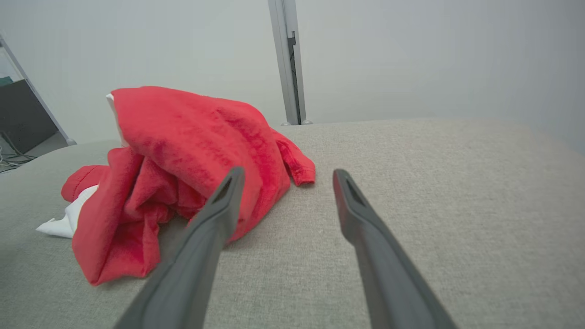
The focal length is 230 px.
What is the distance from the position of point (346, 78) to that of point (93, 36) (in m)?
0.793

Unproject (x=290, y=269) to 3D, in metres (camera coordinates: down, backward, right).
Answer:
(0.088, -0.182, -0.001)

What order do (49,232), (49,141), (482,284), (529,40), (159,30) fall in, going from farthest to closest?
(49,141)
(159,30)
(529,40)
(49,232)
(482,284)

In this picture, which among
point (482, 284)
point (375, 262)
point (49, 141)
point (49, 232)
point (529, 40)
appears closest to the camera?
point (375, 262)

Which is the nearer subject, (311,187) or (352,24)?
(311,187)

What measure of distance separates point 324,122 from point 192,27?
1.545ft

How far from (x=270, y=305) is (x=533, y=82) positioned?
0.825m

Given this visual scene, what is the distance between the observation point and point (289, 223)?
0.219 meters

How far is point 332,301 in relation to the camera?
159 millimetres

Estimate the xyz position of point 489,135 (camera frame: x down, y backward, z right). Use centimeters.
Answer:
(-4.0, -31.3, 28.7)

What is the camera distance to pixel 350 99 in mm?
671

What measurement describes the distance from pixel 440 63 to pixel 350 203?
0.676m

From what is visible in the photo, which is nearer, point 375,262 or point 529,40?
point 375,262

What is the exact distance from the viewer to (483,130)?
0.327 m

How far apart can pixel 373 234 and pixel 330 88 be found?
645mm

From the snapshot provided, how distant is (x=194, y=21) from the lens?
607 mm

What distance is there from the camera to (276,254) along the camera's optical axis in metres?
0.194

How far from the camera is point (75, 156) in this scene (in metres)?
0.464

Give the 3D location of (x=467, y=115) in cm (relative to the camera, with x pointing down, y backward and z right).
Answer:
(-13.7, -63.5, 51.2)

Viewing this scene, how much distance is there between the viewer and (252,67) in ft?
2.147

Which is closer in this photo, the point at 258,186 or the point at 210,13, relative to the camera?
the point at 258,186

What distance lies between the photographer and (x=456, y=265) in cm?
16.7

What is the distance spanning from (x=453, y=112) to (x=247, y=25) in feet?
2.076
